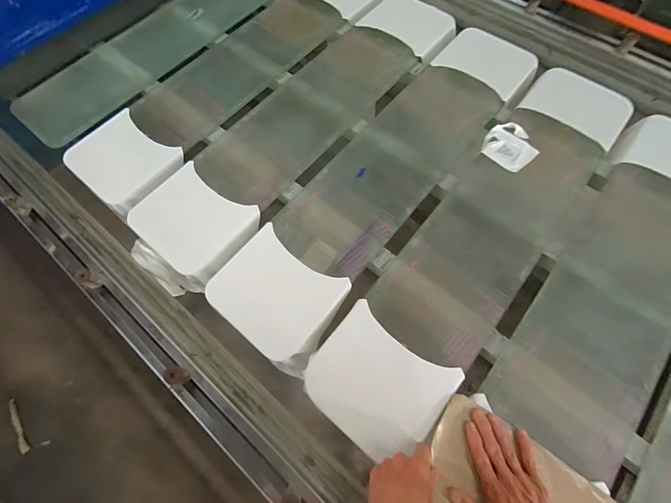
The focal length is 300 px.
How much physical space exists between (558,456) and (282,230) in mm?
551

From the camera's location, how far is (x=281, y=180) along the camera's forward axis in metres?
0.618

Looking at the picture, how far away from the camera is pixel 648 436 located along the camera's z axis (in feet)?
1.450

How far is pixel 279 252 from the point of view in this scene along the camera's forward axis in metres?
0.553

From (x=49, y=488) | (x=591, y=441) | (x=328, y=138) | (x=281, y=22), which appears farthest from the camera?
(x=49, y=488)

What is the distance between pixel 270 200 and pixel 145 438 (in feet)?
4.036

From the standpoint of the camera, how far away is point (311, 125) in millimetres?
649

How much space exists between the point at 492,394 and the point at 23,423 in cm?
162.7

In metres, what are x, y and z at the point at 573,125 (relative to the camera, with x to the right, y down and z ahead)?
(0.520, -0.275, 0.660)

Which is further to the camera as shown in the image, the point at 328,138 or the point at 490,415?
the point at 328,138

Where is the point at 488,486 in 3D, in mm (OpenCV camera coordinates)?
(204, 313, 401)

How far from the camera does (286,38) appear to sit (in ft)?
2.470

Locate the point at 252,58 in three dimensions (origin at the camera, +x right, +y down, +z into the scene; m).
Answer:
(-0.202, -0.467, 0.731)

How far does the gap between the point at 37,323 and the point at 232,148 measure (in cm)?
138.4

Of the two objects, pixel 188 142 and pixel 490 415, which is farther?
pixel 188 142

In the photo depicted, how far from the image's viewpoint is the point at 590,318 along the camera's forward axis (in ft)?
1.639

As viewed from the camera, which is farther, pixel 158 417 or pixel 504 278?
pixel 158 417

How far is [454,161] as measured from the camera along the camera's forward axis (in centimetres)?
62.6

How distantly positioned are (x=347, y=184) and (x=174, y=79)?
51.2 cm

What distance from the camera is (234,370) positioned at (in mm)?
481

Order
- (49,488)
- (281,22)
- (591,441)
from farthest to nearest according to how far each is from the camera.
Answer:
(49,488) > (281,22) > (591,441)

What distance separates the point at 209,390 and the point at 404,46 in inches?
34.07

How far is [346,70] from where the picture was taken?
717 mm
